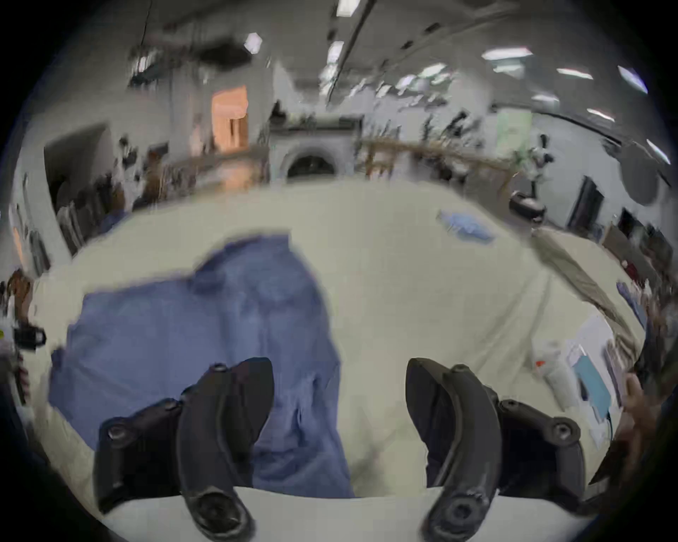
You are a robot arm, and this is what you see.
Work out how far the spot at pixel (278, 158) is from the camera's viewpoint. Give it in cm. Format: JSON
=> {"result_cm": 115.4}
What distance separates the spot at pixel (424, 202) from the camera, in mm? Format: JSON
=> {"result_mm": 632}
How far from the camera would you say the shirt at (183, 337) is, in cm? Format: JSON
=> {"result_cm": 20.8}
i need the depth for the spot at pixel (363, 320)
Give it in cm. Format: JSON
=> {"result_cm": 25.7}
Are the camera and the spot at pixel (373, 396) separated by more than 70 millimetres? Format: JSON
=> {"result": true}
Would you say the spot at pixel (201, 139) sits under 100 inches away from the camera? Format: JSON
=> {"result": false}
